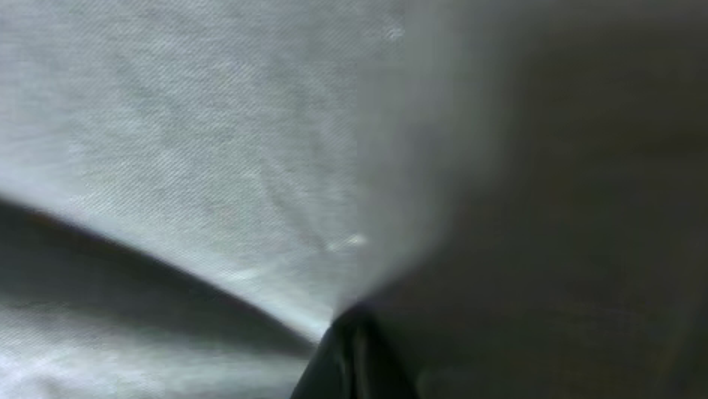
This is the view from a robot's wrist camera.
Find the cloth. Give the pixel, then the depth in centimeters. (177, 113), 9.4 cm
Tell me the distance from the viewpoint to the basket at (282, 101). Basket not visible.
